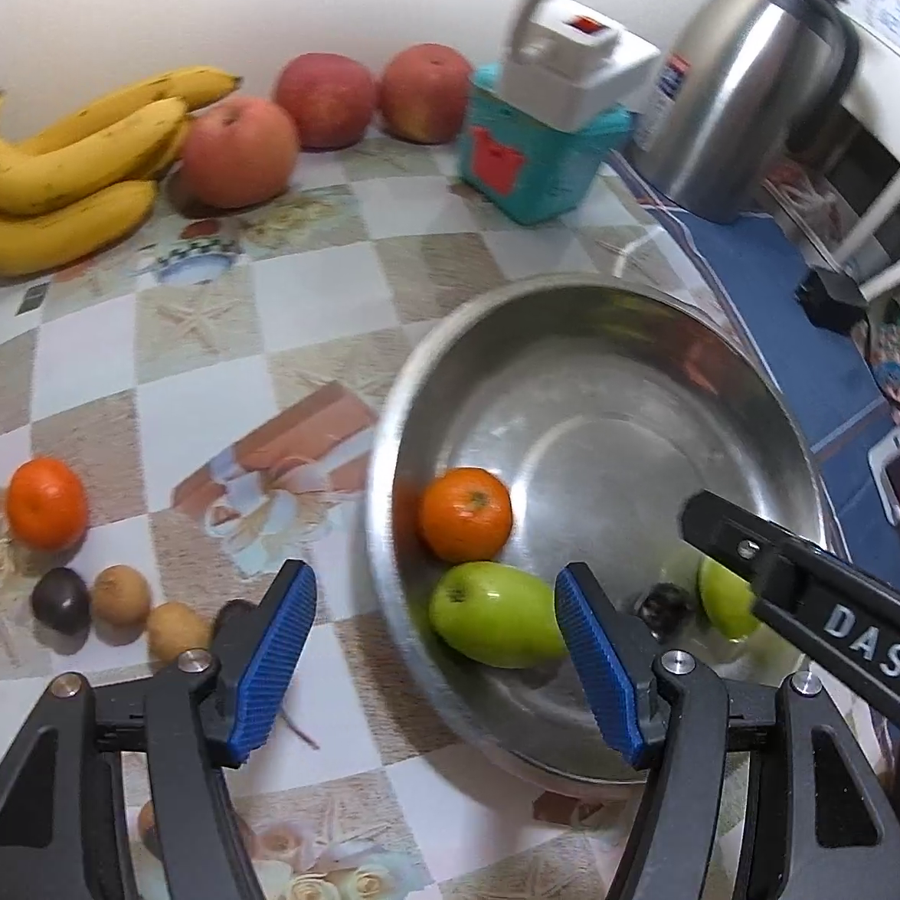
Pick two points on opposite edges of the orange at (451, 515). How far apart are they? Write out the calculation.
True size ≈ 3.4 cm
Edge pixels: (418, 519), (511, 509)
Apparent size = √((511 - 418)² + (519 - 509)²) = 94 px
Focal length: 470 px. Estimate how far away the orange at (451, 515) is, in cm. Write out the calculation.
Depth = focal length · true size / apparent size = 470 · 3.4 / 94 = 17.0 cm
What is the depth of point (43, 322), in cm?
19.5
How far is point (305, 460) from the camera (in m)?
0.19
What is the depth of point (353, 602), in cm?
17.4
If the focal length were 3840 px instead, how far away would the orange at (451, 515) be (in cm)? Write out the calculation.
Depth = focal length · true size / apparent size = 3840 · 3.4 / 94 = 138.9 cm
